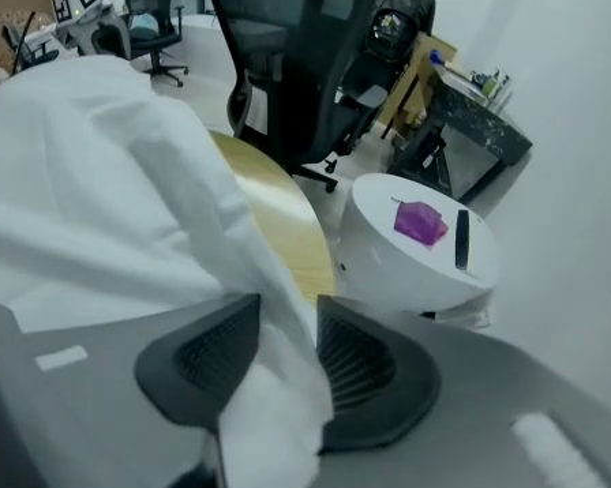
What is the true 3D distance from point 371,299 to point 228,63?
A) 1615 mm
B) 2363 mm
C) 5056 mm
D) 3456 mm
B)
please estimate depth for point 364,100
A) 620 mm
B) 877 mm
A)
Does point 371,299 or point 203,81 sit farther from the camera?
A) point 371,299
B) point 203,81
B)
What's farther from the viewpoint: point 228,63 or point 323,21?
A) point 323,21
B) point 228,63
B)
